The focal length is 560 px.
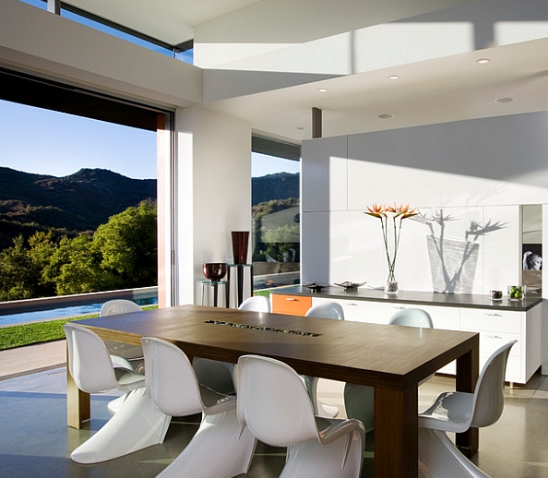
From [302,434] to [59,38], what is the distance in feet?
13.2

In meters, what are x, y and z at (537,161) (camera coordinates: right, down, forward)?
(2.27, -0.67, 4.86)

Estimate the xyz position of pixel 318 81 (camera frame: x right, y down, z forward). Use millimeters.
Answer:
(423, -1484, 5368)

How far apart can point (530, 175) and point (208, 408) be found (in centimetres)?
356

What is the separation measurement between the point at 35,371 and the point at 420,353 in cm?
398

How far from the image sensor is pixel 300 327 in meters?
3.66

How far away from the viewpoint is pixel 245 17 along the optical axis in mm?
6341

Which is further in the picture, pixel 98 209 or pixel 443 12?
pixel 98 209

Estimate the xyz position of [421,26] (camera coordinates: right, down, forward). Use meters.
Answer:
(1.22, -1.76, 4.71)

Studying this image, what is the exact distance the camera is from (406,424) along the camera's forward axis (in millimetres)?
2401

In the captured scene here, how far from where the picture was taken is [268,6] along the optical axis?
616cm

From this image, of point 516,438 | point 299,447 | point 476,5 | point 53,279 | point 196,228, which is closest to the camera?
point 299,447

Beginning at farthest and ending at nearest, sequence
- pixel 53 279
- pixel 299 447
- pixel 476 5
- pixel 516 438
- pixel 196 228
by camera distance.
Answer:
pixel 196 228 > pixel 53 279 > pixel 476 5 > pixel 516 438 > pixel 299 447

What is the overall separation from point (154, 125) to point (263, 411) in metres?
4.60

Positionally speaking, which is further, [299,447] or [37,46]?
[37,46]

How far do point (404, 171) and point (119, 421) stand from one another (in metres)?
3.59

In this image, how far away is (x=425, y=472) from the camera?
2782mm

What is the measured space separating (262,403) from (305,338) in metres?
0.86

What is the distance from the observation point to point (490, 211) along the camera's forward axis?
17.0 feet

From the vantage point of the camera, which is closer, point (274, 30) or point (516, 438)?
point (516, 438)

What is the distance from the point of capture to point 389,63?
192 inches

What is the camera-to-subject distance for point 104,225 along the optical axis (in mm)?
5784

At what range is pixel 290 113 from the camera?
668cm
